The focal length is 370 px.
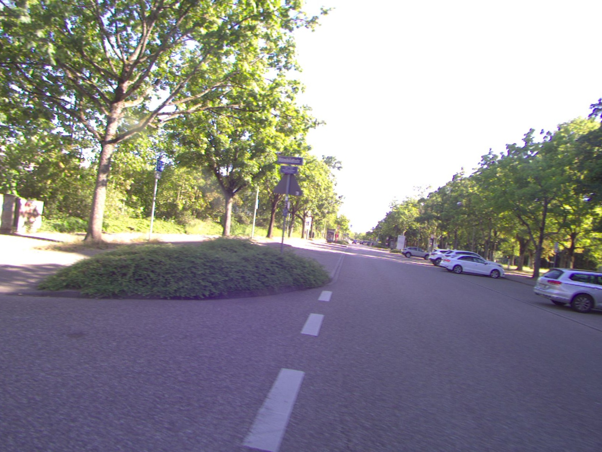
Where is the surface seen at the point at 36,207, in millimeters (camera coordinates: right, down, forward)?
(-8378, -552, 11619)

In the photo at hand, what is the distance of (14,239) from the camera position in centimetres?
1005

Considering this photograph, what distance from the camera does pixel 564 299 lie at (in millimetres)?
13445

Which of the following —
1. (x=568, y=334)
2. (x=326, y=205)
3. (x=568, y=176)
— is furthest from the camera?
(x=326, y=205)

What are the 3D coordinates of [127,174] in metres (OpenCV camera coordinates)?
(-9.07, -2.58, 19.33)

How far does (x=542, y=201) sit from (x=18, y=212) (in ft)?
96.6

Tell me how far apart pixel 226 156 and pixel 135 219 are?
227 inches

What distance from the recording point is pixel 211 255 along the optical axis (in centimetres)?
797

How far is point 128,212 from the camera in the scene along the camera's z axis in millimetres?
18921

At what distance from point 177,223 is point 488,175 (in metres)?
22.7

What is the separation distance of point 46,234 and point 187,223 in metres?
11.5

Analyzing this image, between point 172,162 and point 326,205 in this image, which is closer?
point 172,162

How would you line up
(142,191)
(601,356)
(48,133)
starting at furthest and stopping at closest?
1. (142,191)
2. (48,133)
3. (601,356)

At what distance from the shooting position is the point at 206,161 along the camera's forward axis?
21.0 meters

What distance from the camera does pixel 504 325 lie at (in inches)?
341

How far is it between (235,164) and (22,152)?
32.6 ft

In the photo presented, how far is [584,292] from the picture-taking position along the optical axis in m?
13.3

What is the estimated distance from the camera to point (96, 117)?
17590 millimetres

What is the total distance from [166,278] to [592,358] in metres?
7.95

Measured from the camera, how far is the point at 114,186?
58.9ft

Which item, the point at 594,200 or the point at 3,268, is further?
the point at 594,200

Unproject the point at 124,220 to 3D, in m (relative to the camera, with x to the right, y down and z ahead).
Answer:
(-7.99, -0.23, 16.63)

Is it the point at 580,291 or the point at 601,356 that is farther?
the point at 580,291
